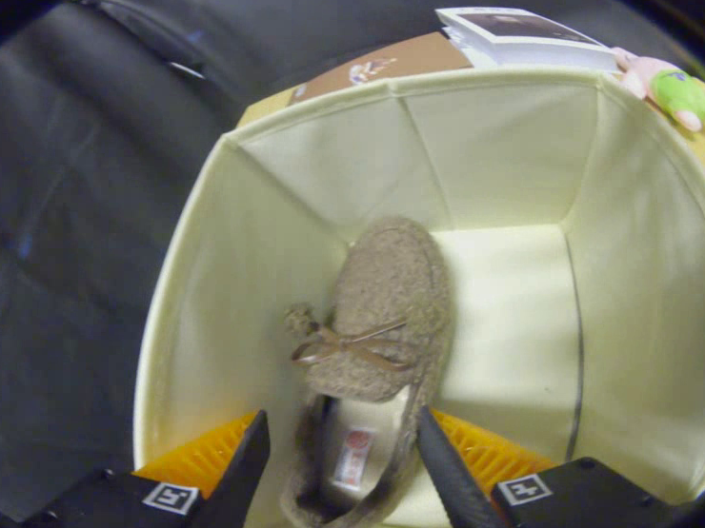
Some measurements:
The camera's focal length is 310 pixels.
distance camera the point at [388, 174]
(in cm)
about 18.7 cm

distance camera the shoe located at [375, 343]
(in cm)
about 17.4 cm

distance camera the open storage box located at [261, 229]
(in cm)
about 17.6 cm

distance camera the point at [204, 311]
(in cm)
about 13.2 cm

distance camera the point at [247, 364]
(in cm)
about 15.0 cm

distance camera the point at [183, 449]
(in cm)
about 8.6 cm

